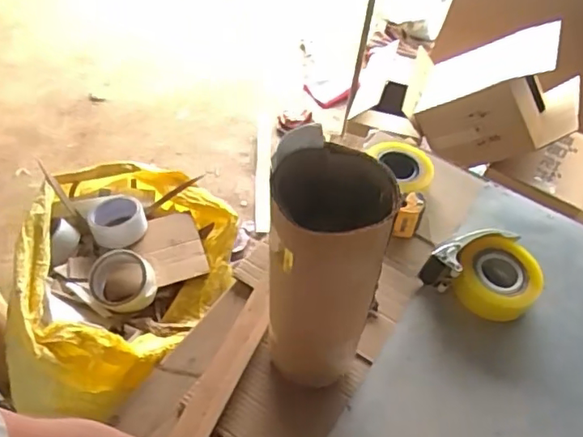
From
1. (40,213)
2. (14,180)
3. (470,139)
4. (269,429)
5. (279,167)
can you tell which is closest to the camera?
(279,167)

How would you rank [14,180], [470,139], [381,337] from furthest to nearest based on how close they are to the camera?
[14,180], [470,139], [381,337]

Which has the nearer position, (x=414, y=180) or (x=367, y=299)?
(x=367, y=299)

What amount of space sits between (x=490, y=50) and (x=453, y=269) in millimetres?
1208

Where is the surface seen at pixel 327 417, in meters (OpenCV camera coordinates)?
(0.046, 0.252, 0.714)

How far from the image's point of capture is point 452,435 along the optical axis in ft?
2.370

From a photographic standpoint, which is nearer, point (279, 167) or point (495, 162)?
point (279, 167)

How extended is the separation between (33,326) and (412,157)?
2.184ft

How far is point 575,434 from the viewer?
2.412ft

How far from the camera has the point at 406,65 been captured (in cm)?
227.9

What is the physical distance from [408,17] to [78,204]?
1869 mm

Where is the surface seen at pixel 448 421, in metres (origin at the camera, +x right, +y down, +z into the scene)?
(0.207, 0.266, 0.739)

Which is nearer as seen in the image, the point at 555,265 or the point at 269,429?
the point at 269,429

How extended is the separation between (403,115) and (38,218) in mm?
1210

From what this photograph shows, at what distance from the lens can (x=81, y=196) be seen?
101.3 centimetres

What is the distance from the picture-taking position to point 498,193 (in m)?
1.003

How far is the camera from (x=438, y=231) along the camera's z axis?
101.5 centimetres

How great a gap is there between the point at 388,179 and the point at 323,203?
6.6 centimetres

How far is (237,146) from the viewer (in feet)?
7.081

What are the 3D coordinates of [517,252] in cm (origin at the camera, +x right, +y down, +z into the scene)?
(34.3, 5.2, 85.7)

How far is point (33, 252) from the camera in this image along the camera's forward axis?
86.4 cm

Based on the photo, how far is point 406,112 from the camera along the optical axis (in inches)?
69.31

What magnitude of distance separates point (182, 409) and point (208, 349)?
0.309 ft
